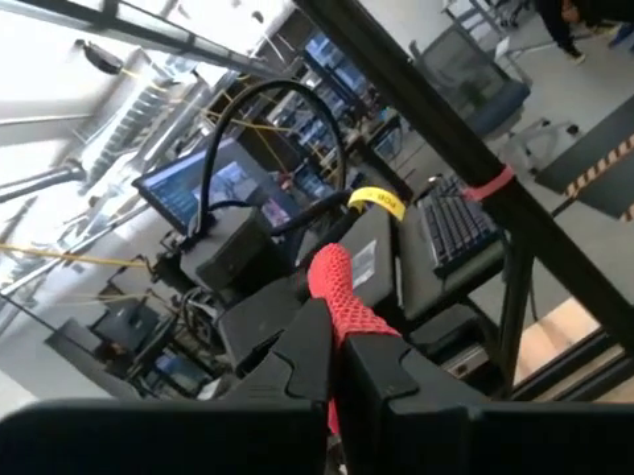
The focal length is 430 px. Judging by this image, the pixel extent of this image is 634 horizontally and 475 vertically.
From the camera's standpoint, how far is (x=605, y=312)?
0.51 meters

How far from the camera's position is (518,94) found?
9.014ft

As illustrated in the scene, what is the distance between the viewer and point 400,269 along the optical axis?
1.09 metres

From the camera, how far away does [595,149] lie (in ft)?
8.09

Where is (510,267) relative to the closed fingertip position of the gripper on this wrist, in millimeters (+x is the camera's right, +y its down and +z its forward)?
(223, 15, 404)

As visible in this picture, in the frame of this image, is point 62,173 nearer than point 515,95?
No

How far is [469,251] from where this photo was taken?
90.0 centimetres

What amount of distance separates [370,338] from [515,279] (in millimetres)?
488

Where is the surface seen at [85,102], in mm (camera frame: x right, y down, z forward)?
(-2126, -1243, 3792)

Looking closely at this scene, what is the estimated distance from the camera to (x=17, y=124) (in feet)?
10.57

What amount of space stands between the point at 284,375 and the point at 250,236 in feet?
0.68

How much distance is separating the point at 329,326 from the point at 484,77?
319.0 cm

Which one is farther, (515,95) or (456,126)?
(515,95)

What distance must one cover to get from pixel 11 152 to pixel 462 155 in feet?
13.08

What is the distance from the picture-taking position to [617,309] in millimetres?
509

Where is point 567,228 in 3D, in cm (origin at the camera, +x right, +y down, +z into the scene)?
(122.6, -4.2, 216.0)

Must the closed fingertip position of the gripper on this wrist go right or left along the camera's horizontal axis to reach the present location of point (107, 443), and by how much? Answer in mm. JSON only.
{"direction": "left", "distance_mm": 21}

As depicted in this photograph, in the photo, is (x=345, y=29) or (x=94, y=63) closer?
(x=345, y=29)

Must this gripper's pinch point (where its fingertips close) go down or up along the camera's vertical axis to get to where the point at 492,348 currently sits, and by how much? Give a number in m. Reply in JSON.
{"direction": "down", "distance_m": 0.038}

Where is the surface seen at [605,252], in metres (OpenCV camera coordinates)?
(1.210, 0.064, 1.853)

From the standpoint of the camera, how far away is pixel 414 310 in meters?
0.93

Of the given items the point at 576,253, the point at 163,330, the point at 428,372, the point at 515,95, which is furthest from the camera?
the point at 163,330

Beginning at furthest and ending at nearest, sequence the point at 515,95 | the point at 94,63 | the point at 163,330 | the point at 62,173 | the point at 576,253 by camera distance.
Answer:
1. the point at 163,330
2. the point at 62,173
3. the point at 94,63
4. the point at 515,95
5. the point at 576,253

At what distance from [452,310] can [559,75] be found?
13.672 ft

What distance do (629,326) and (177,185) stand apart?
2.780 ft

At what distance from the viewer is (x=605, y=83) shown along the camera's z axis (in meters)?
2.95

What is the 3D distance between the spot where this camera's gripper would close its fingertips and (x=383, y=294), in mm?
832
